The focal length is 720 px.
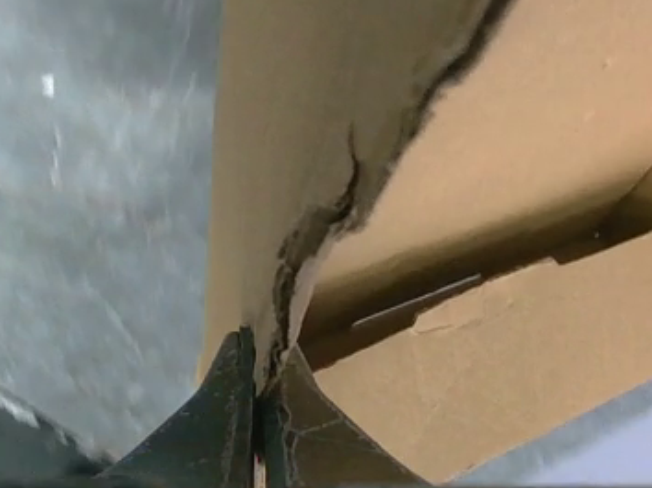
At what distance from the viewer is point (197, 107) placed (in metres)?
0.292

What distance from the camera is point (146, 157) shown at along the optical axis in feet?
0.977

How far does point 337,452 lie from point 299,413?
0.014 meters

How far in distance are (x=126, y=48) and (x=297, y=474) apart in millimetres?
223

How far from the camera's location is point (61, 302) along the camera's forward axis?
0.332 metres

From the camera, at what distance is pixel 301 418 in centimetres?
9.6

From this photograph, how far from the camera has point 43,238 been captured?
30.5cm

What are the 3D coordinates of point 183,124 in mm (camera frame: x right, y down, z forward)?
(-59, -49, 294)

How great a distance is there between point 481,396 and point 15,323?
213 millimetres

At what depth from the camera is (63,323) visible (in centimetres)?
34.1

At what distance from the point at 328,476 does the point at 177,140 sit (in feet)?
0.786

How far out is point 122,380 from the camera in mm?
383

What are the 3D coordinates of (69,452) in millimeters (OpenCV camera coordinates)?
(-150, 122, 405)

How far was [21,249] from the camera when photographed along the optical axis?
304 millimetres

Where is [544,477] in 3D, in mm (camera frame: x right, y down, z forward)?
(202, 218, 676)

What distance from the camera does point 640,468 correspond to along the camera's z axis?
66.7 centimetres

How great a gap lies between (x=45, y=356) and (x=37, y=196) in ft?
0.324

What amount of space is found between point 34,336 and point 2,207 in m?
0.080
